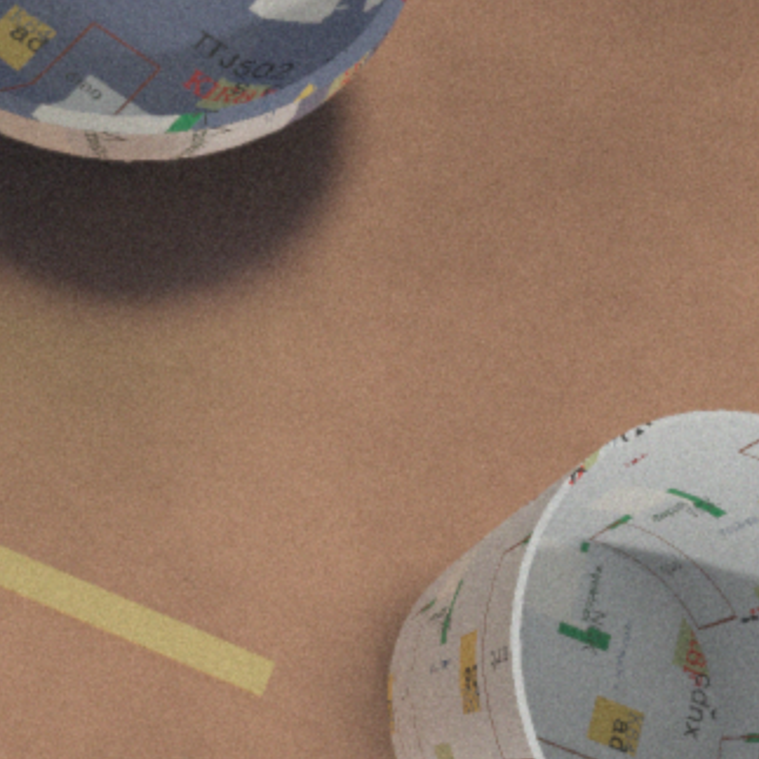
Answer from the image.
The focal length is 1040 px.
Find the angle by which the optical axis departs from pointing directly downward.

25 degrees

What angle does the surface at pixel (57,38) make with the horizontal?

0 degrees

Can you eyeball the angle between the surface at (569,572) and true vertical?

90 degrees

